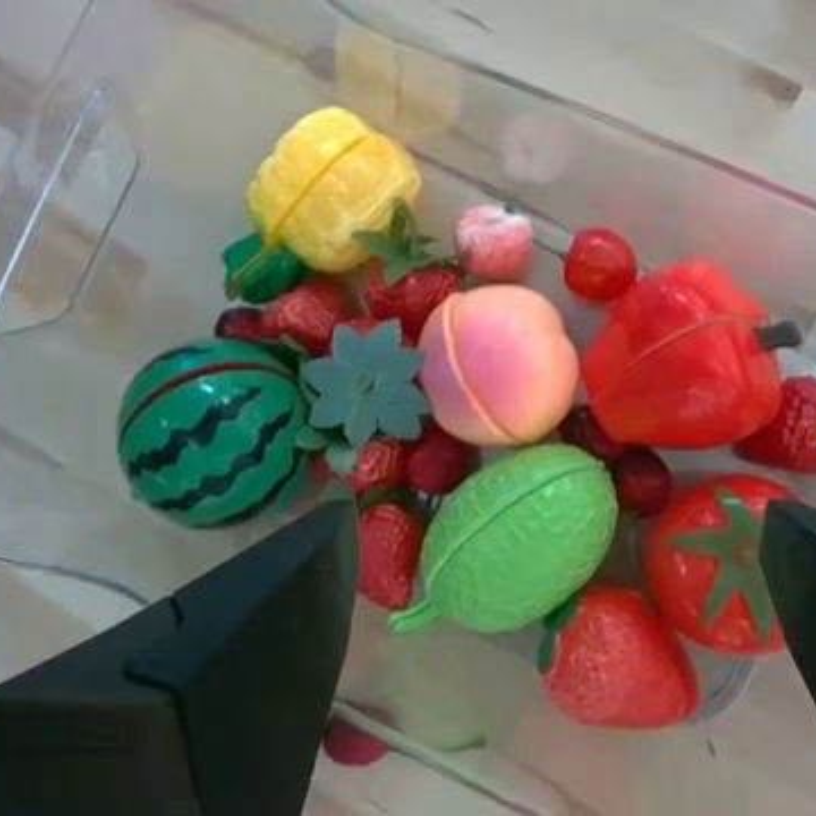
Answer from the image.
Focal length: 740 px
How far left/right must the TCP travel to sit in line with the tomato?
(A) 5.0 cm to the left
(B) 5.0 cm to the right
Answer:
(B)
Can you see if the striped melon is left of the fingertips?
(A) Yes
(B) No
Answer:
(A)
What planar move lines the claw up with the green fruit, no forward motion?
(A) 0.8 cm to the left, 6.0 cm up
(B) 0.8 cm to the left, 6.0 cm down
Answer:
(B)
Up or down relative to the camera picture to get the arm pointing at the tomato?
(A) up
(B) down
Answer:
(B)
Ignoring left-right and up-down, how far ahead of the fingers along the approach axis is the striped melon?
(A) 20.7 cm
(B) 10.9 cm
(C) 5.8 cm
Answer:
(B)
